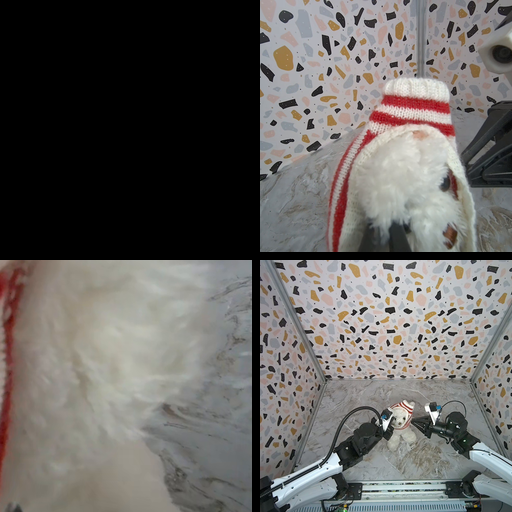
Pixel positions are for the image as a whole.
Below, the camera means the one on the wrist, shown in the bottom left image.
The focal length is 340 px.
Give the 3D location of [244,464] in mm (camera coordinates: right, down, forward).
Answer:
(92, 60, 381)

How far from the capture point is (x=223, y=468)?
0.38 metres

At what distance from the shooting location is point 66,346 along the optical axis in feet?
0.27

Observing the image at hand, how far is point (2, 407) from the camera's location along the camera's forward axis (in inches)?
3.11

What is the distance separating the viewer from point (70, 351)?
0.277ft

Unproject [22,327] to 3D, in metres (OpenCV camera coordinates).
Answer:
(-0.023, -0.012, 0.078)

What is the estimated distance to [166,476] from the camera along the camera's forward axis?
37.7cm

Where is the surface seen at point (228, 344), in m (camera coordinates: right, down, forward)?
(0.108, -0.049, 0.478)

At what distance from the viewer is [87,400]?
0.300 feet

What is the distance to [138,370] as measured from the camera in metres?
0.09

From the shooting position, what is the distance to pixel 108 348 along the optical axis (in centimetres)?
8.5

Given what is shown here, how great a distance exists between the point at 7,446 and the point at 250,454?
1.064 feet

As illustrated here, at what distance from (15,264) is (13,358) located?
2.1 cm

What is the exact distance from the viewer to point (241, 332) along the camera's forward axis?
48.9cm
